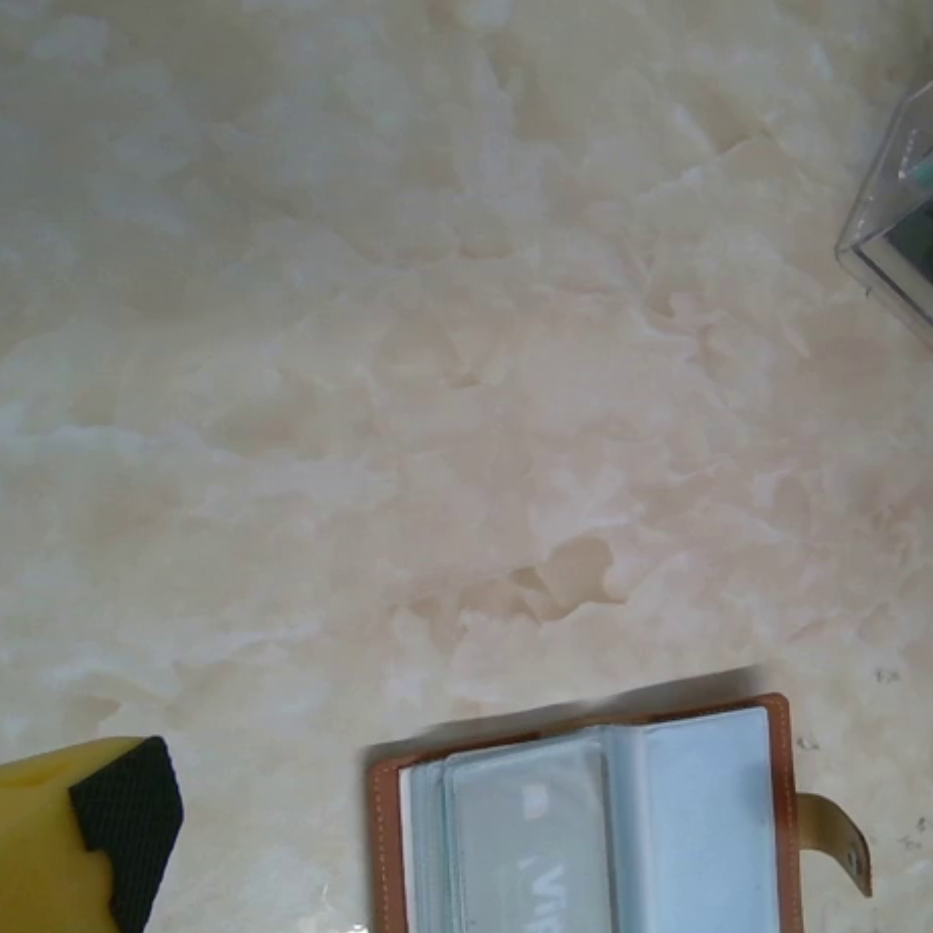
[INFO] the grey credit card near (521, 861) distance from fingertips (millimeters): 180
